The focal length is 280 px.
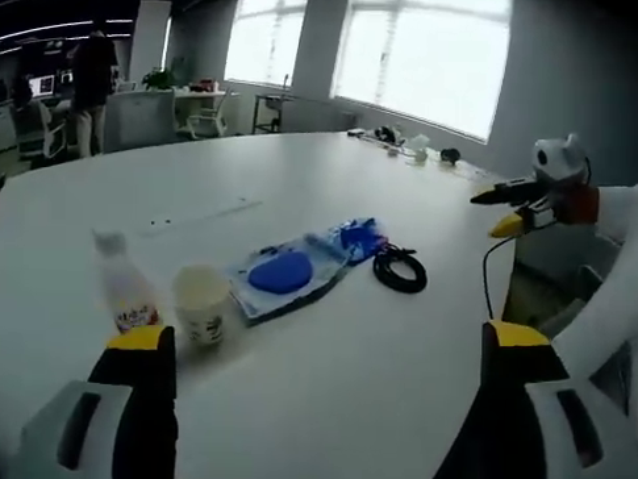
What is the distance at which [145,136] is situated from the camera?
1306mm

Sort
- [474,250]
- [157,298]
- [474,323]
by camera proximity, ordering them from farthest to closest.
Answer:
[474,250]
[474,323]
[157,298]

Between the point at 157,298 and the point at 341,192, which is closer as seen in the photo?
the point at 157,298

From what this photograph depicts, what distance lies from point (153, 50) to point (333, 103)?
432.3cm

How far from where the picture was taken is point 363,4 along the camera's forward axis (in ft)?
7.011

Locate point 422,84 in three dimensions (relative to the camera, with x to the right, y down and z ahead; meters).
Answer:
(0.960, -1.403, 2.133)

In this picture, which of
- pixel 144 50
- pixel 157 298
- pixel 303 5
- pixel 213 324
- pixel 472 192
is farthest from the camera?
pixel 144 50

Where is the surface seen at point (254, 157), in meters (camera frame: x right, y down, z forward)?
(-0.235, -0.292, 0.950)

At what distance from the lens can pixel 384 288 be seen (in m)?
0.459

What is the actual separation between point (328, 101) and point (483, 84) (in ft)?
5.542

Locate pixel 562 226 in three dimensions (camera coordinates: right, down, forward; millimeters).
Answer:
(2044, -29, 1666)

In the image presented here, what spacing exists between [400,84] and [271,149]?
1.896m

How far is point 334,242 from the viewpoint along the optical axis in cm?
49.3

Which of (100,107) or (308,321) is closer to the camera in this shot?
(308,321)

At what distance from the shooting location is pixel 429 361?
0.334 m

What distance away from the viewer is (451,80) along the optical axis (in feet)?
6.384

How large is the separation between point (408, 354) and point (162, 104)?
1700 mm

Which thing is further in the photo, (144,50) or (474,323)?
(144,50)

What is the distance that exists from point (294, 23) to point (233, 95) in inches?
51.03

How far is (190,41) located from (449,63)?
5.399 metres

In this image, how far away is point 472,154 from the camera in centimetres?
203.6

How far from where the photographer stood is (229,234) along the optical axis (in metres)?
0.517

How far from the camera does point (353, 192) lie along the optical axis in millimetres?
815
